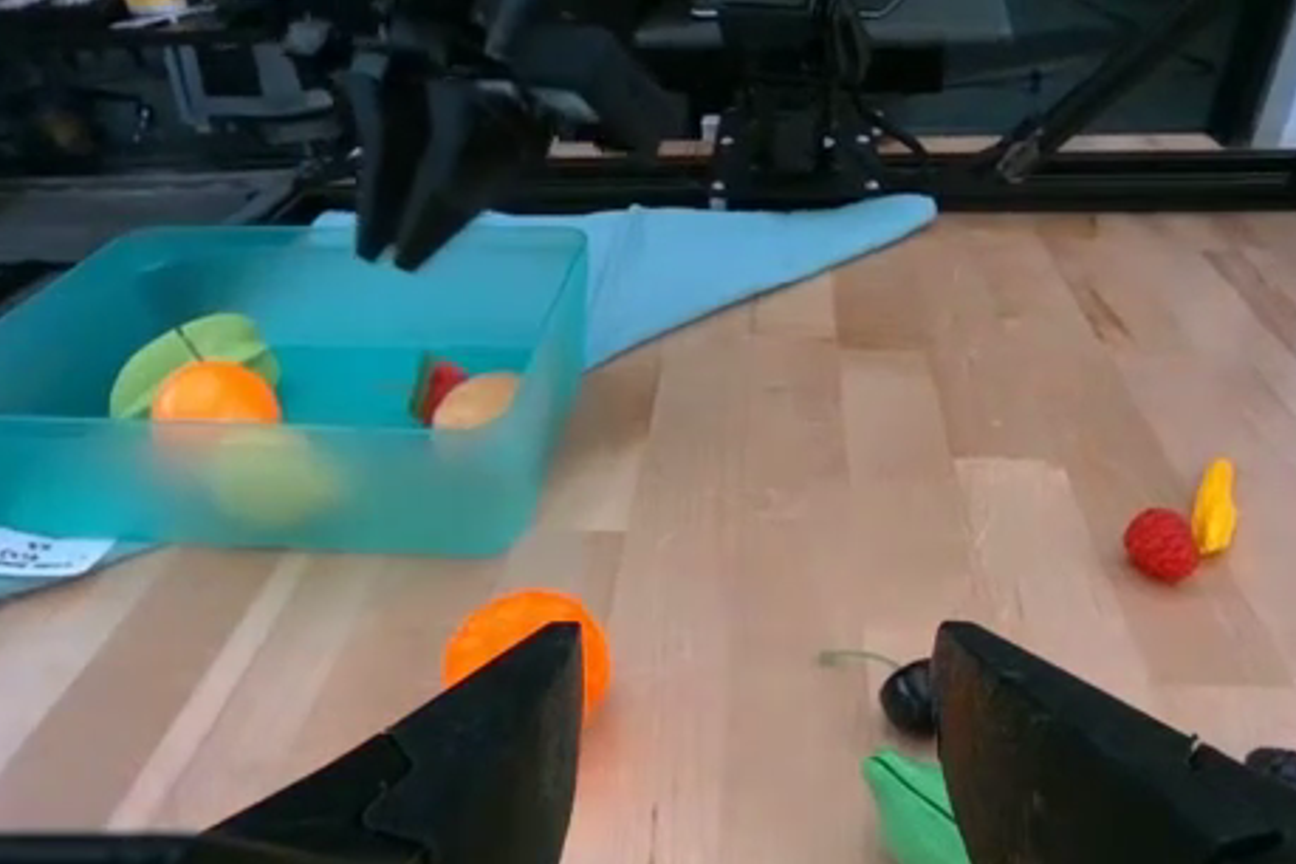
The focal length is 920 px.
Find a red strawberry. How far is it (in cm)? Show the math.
Pixel: (1159, 537)
Opposite edges: (1147, 513), (1176, 584)
Span in pixels = √((1176 − 1147)² + (584 − 513)²) = 77 px
Actual span ≈ 2.7 cm
Depth = focal length × actual span / span in pixels = 920 × 2.7 / 77 = 32.3 cm
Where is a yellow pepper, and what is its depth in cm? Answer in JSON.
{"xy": [1215, 506], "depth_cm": 35.3}
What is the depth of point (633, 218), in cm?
63.0
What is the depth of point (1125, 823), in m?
0.068
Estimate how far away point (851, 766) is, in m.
0.281
